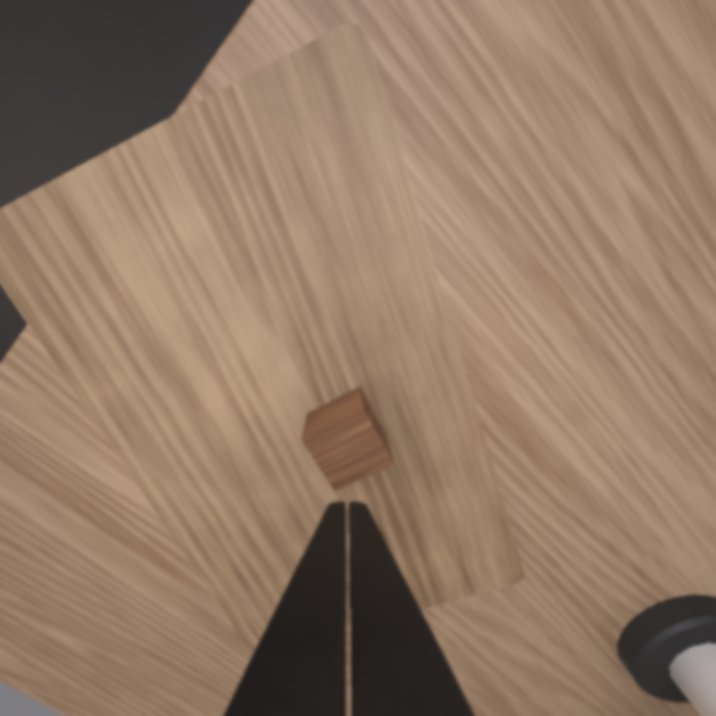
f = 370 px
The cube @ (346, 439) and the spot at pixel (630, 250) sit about 17 cm from each other.
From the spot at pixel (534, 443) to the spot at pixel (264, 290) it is 18 cm.
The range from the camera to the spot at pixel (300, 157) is 19 cm.
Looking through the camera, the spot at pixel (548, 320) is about 22 cm away.
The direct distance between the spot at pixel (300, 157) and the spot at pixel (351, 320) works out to 8 cm.
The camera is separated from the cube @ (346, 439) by 19 cm.
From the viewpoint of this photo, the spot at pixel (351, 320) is 21 cm away.
